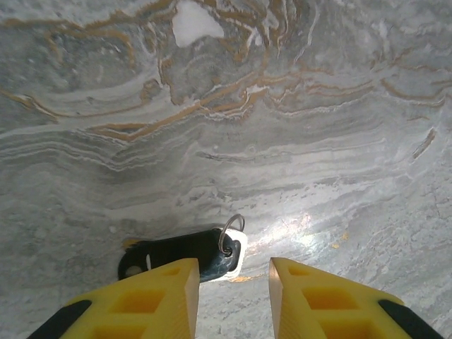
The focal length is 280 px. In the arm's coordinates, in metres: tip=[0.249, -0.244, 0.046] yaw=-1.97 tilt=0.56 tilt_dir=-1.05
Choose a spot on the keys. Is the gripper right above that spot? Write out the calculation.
Keys: pixel (185, 251)
Spot straight below the gripper: (209, 249)
Offset right in the image ≈ -0.010 m
Offset up in the image ≈ 0.001 m
Image right, in the arm's axes = (cos(yaw), sin(yaw)) = (cos(-1.97), sin(-1.97)) = (-0.389, -0.921)
Image up, in the arm's axes = (-sin(yaw), cos(yaw)) = (0.921, -0.389)
Move = offset right · image right + offset up · image up = -0.010 · (-0.389, -0.921) + 0.001 · (0.921, -0.389) = (0.005, 0.009) m
Goal = tip + move = (0.249, -0.244) + (0.005, 0.009) = (0.254, -0.235) m
Length of the move = √(0.005² + 0.009²) = 0.010 m
Lined up (within 0.02 m)? 0.010 < 0.02, so yes
